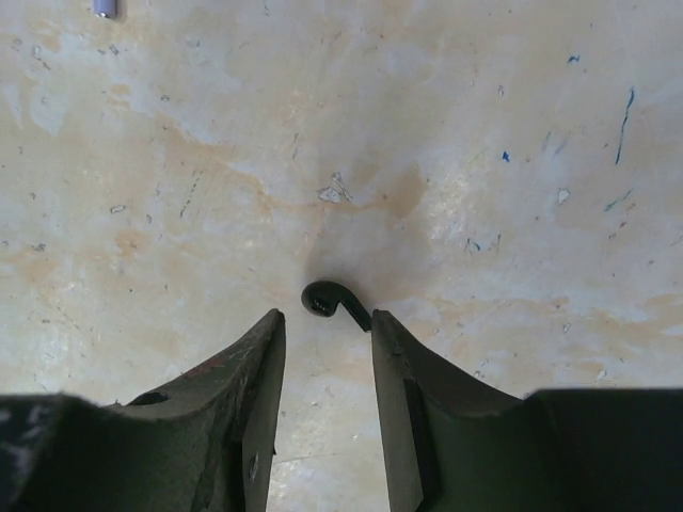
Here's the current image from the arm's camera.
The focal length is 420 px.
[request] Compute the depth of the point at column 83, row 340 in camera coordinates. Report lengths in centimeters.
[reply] 19.4cm.
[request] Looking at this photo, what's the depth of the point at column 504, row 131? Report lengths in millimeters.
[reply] Maybe 143mm.
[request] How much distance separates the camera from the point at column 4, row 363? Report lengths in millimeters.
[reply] 204mm from the camera.
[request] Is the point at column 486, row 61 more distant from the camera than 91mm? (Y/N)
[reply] Y.
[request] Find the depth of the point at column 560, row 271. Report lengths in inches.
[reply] Approximately 6.4in.
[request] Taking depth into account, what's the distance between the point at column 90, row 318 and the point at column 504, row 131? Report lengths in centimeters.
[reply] approx 19.0cm
